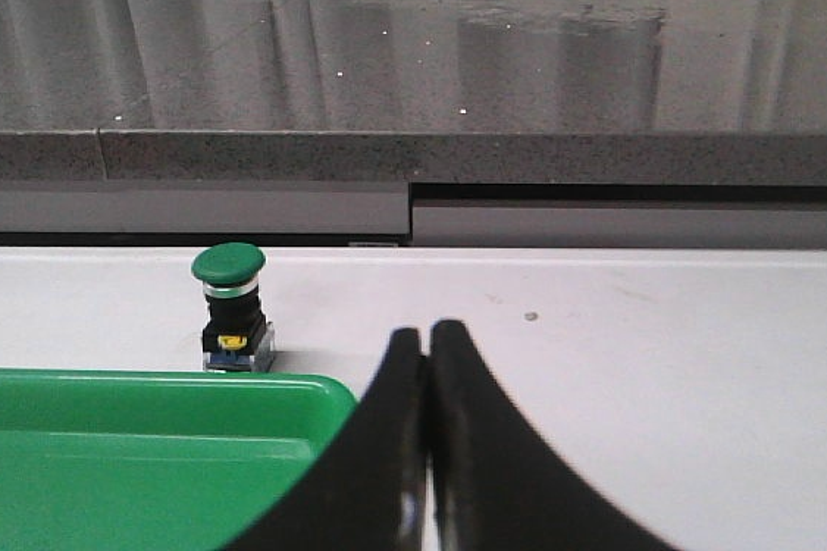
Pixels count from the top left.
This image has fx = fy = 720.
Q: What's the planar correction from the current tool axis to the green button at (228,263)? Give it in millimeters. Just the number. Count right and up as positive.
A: [-109, -107]
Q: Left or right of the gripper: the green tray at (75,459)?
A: left
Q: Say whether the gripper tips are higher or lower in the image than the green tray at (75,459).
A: higher
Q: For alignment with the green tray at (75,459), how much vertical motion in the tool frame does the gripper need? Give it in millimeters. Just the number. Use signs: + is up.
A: -185
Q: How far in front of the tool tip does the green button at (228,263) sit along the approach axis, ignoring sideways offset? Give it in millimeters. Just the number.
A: 251
